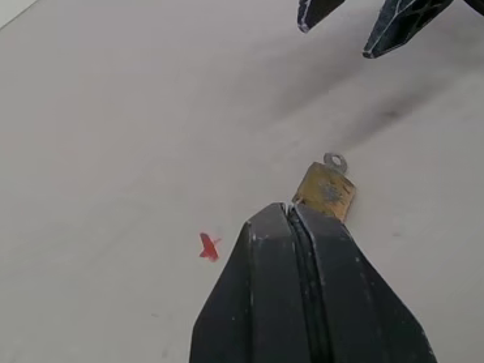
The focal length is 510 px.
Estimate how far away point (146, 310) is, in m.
0.184
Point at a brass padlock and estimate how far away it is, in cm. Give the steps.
Location: (325, 188)
Opposite edges: (305, 174), (354, 193)
Size in the image = √((354 − 305)² + (193 − 174)²) = 53 px
True size ≈ 2.2 cm
Distance = focal length × true size ÷ size in the image = 510 × 2.2 ÷ 53 = 21.2 cm
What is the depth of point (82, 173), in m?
0.237
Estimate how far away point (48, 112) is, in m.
0.271
